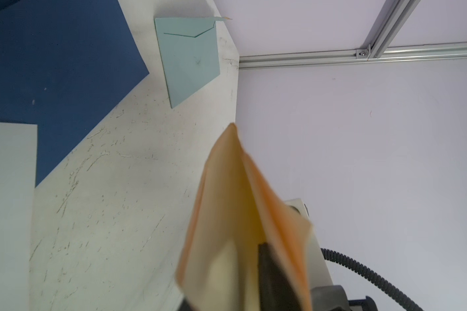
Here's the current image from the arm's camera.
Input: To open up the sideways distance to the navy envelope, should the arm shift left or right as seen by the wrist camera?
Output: right
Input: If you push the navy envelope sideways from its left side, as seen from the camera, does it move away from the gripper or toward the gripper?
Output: toward the gripper
